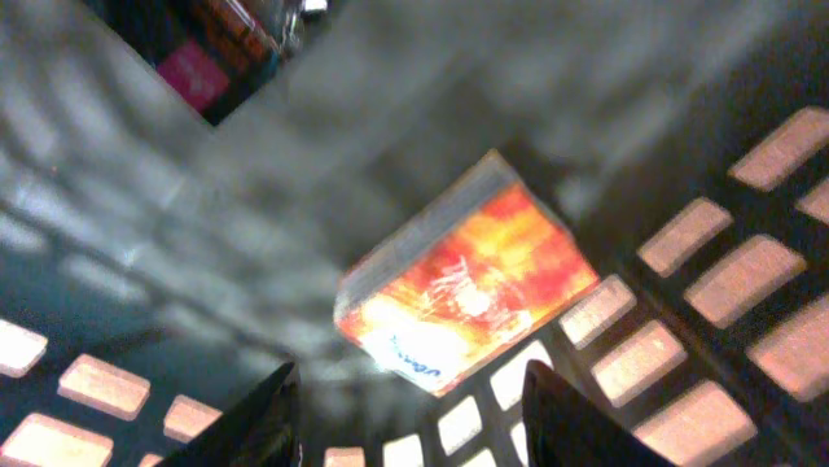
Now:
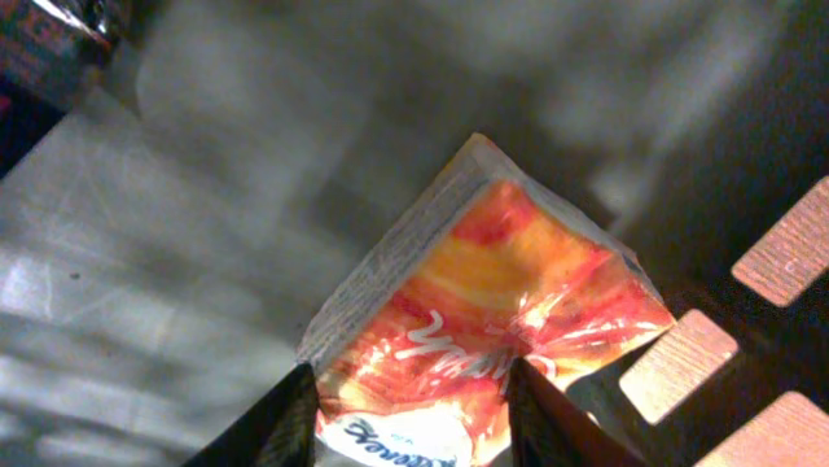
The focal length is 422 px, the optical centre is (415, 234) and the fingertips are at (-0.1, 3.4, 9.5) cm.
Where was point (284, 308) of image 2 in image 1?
[343, 242]
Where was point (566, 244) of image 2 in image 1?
[543, 224]
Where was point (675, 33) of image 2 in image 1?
[631, 92]
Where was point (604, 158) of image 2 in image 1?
[571, 171]
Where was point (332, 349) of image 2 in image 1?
[382, 278]
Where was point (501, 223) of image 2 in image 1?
[510, 206]
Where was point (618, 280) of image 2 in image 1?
[569, 251]
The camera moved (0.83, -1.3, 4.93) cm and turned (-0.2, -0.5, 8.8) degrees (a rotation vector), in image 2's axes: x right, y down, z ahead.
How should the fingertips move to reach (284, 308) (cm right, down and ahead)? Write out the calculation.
In image 1: (343, 242)
Lens distortion: small
Without the rotation = (343, 242) rotated by (0.2, 0.5, -8.8) degrees = (349, 251)
Parallax in x = 349 − 284 = 65 px
Pixels from centre = 349 − 415 = -66 px
Depth = (focal length × move right − pixels from centre × move ahead) / parallax = (422 × 0.83 − (-66) × 4.93) / 65 = (350.26 − (-325.38)) / 65 = 675.64 / 65 = 10.4 cm
Right of the camera = (x − centre x) × depth / focal length = (284 − 415) × 10.4 / 422 = -3.2 cm
Down from the camera = (y − centre y) × depth / focal length = (308 − 234) × 10.4 / 422 = 1.8 cm
Offset = (right, down, depth) − fingertips = (-3.2, 1.8, 10.4) − (-0.1, 3.4, 9.5) = (-3.1, -1.6, 0.9) cm
Would the fingertips close on that exact spot? maybe
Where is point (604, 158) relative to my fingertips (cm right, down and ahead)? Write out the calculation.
In image 1: (571, 171)
Lens distortion: small
Without the rotation = (571, 171) rotated by (0.2, 0.5, -8.8) degrees = (564, 146)
Parallax in x = 564 − 604 = -40 px
Pixels from centre = 564 − 415 = 149 px
Depth = (focal length × move right − pixels from centre × move ahead) / parallax = (422 × 0.83 − 149 × 4.93) / (-40) = (350.26 − 734.57) / (-40) = -384.31 / (-40) = 9.6 cm
Right of the camera = (x − centre x) × depth / focal length = (604 − 415) × 9.6 / 422 = 4.3 cm
Down from the camera = (y − centre y) × depth / focal length = (158 − 234) × 9.6 / 422 = -1.7 cm
Offset = (right, down, depth) − fingertips = (4.3, -1.7, 9.6) − (-0.1, 3.4, 9.5) = (4.4, -5.1, 0.1) cm
Would the fingertips close on that exact spot? no
